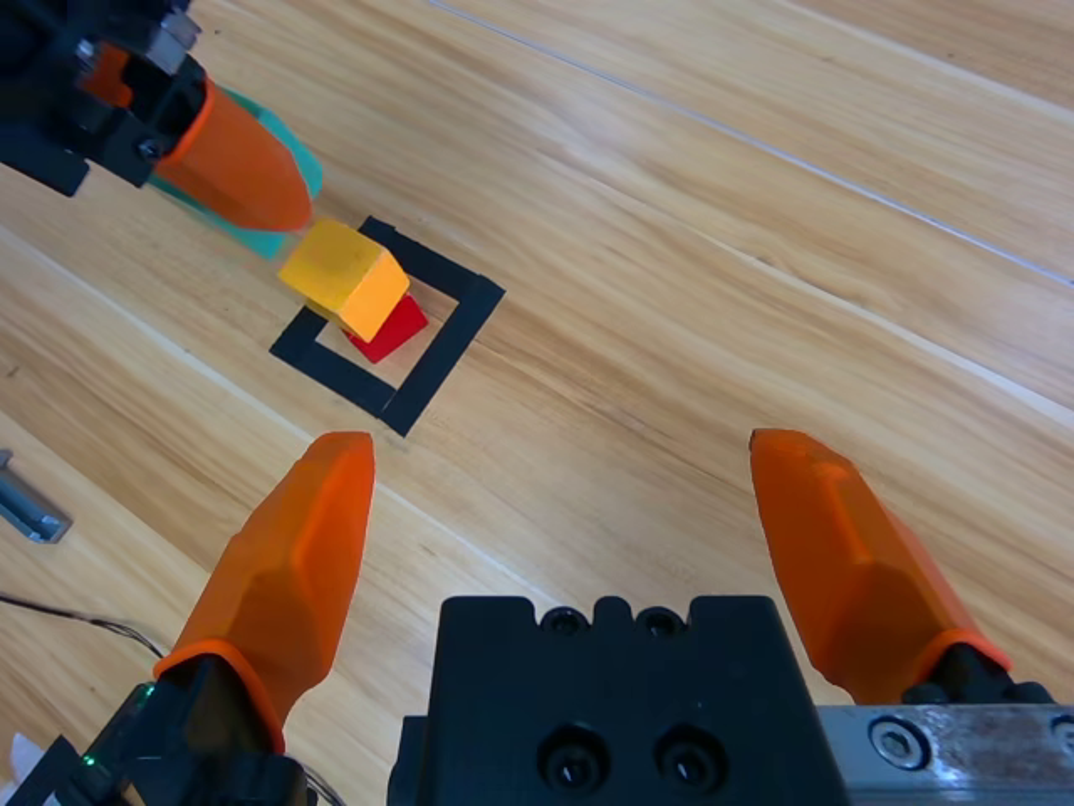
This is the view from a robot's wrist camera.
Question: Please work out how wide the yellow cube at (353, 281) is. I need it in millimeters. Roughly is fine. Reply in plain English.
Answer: The estimated width of the yellow cube at (353, 281) is 52 mm.

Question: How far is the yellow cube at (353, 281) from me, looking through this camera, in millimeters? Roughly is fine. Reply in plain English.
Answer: The distance from the camera to the yellow cube at (353, 281) is 303 mm.

